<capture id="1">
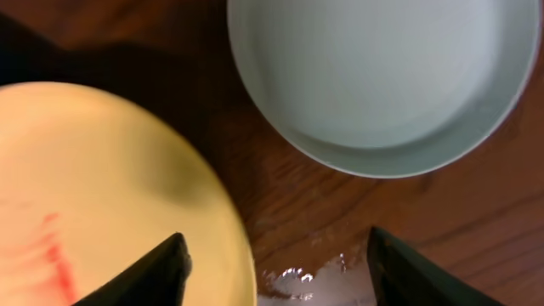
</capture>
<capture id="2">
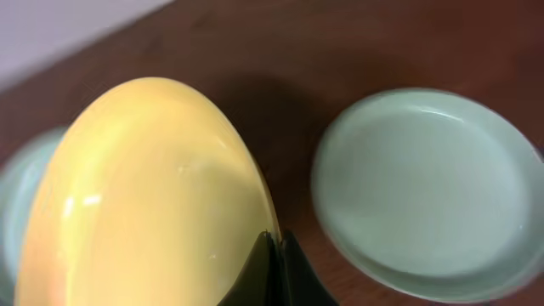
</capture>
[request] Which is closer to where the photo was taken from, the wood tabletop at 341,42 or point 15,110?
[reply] Between point 15,110 and the wood tabletop at 341,42, the nearer to the camera turns out to be the wood tabletop at 341,42.
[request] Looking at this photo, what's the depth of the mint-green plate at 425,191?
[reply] The camera sees the mint-green plate at 425,191 at a depth of 24.4 centimetres.
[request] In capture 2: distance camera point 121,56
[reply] Relative to the camera, point 121,56 sits at a depth of 40.5 centimetres.
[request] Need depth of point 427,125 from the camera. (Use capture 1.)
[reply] Point 427,125 is at a depth of 17.7 centimetres.
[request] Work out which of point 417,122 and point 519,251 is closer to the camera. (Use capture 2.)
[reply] Looking at point 417,122 and point 519,251, the camera sits closer to point 519,251.
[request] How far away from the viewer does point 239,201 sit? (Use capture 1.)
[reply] The image puts point 239,201 at a depth of 17.5 centimetres.
